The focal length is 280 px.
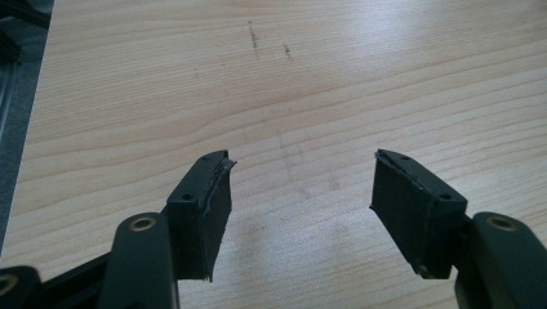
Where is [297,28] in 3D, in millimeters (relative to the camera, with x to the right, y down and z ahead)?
(17, -92, 205)

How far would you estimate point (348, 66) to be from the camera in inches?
7.30

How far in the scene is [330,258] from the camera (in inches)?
5.08

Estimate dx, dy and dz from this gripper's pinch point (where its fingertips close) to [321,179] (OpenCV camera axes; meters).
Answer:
(0.015, 0.011, 0.036)

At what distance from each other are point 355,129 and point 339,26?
9.0cm

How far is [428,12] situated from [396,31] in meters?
0.035

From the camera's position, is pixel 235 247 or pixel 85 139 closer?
pixel 235 247

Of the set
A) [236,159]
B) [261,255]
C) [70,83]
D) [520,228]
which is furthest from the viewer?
[70,83]

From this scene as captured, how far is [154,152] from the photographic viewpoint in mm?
160

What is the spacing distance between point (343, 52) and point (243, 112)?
0.083m

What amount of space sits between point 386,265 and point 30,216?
0.180 meters

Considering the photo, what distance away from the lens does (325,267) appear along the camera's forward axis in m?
0.127

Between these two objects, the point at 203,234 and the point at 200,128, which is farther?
the point at 200,128

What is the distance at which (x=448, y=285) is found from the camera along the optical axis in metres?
0.119

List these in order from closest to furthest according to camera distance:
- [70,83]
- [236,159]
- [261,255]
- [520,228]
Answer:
[520,228], [261,255], [236,159], [70,83]

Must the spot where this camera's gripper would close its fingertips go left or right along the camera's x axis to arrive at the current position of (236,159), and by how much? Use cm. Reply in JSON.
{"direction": "left", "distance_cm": 3.0}

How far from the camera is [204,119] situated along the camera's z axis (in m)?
0.170

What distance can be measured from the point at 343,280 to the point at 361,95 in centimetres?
10.7

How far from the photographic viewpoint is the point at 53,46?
207 millimetres

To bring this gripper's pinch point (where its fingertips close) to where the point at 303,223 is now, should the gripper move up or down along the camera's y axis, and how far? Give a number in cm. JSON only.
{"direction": "down", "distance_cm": 3.2}

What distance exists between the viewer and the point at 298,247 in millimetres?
132

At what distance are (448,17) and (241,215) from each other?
20.6cm

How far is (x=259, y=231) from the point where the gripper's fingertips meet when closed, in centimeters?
4.6

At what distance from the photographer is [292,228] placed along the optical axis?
13.6cm

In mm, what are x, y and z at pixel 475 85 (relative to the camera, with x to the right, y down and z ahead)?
(126, -43, 174)

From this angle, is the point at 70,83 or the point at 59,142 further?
the point at 70,83

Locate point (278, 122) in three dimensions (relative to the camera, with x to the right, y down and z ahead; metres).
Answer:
(0.002, -0.019, 0.166)
